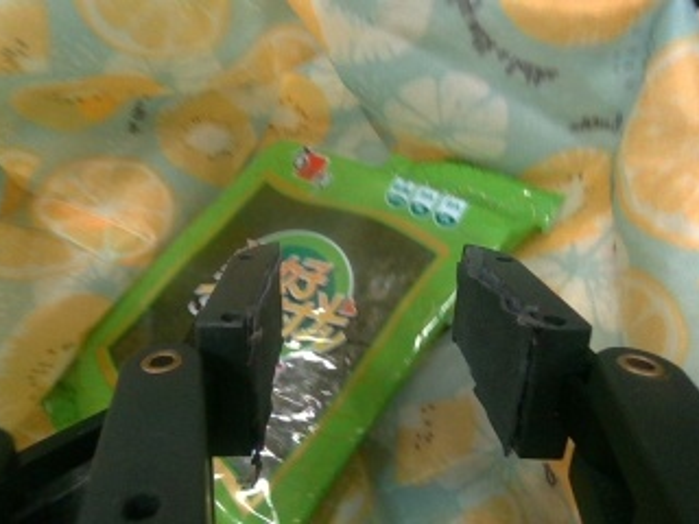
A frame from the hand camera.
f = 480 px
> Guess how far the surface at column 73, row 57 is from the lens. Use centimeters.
12.5
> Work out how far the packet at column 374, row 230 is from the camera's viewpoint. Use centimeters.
16.3
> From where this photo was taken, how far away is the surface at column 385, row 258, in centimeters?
15.8
